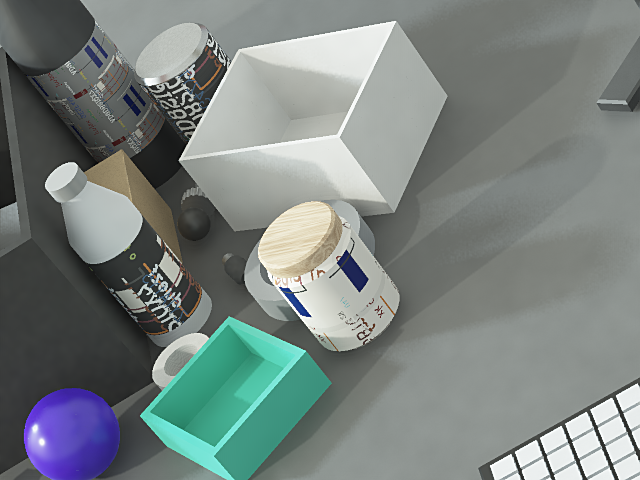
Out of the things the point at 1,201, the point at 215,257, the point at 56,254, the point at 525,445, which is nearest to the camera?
the point at 525,445

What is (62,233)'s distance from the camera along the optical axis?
1.79m

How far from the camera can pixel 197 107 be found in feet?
6.28

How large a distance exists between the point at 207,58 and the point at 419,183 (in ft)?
0.75

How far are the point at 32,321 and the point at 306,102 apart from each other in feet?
1.07

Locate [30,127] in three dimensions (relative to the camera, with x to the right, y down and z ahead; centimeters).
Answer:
(-23.8, -9.2, 187.8)

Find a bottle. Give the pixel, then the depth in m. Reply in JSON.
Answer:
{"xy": [129, 257], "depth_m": 1.763}

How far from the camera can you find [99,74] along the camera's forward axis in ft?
6.33

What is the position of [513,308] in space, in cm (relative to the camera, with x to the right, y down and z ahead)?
(13.8, 4.9, 163.0)

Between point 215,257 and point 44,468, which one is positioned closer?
point 44,468

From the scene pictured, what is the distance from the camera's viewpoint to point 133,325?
183.0 cm

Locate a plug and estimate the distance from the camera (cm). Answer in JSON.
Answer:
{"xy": [235, 267], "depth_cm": 181.6}

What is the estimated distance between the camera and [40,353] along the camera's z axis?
5.790ft

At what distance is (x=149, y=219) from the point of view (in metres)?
1.87

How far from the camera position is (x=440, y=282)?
5.559ft

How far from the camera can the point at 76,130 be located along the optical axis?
1965 mm

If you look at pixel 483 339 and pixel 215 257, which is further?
pixel 215 257

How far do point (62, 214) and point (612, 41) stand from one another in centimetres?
45.6

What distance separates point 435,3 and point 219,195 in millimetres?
270
